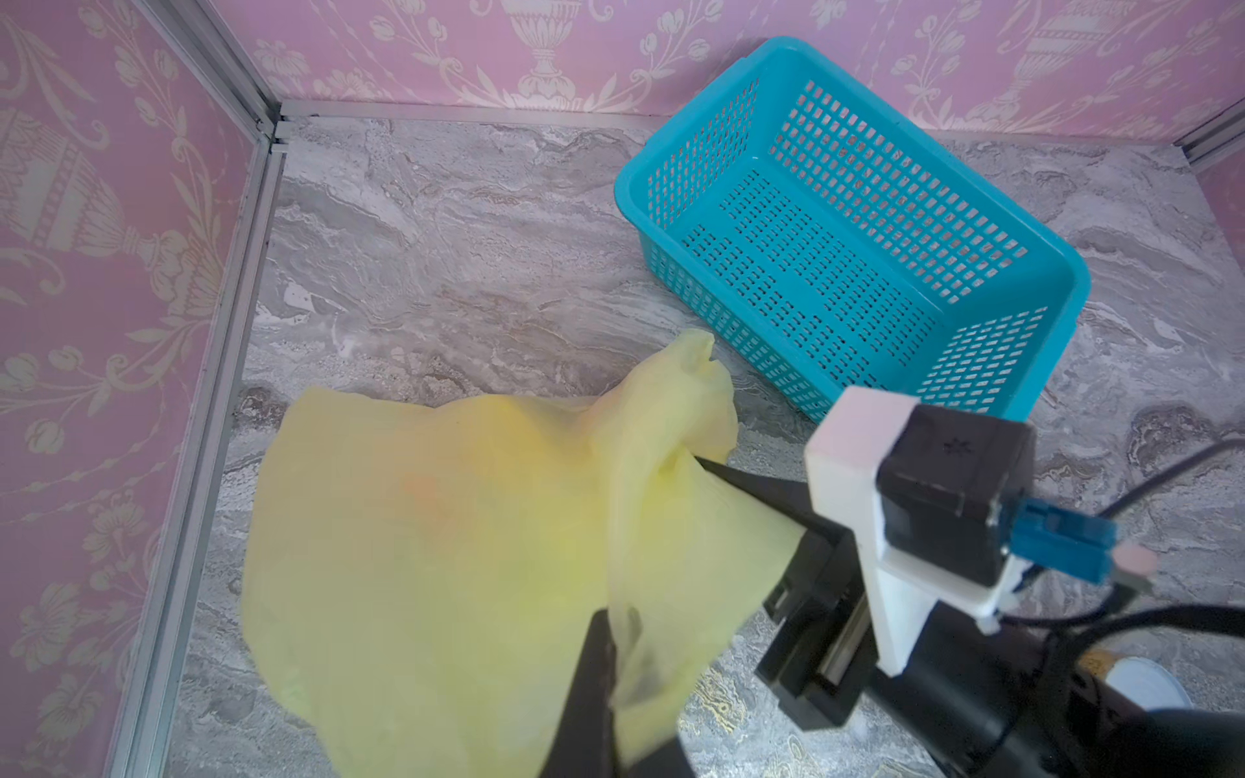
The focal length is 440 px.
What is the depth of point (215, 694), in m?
0.324
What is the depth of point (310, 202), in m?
0.443
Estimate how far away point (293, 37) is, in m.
0.439
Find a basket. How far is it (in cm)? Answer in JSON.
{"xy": [849, 255], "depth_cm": 48.0}
